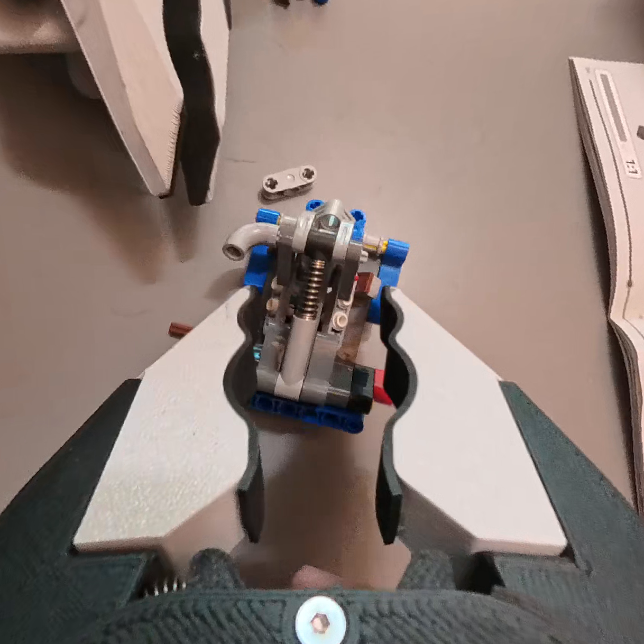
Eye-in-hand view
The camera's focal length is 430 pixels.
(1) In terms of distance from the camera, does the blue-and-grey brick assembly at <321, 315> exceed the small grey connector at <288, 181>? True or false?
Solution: False.
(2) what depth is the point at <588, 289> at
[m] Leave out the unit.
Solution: 0.202
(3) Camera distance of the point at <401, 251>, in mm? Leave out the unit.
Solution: 150
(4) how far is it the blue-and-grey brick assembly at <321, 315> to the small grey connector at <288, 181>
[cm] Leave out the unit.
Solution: 7.3
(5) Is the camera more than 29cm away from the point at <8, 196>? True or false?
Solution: False.
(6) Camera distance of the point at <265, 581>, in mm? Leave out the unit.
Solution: 158
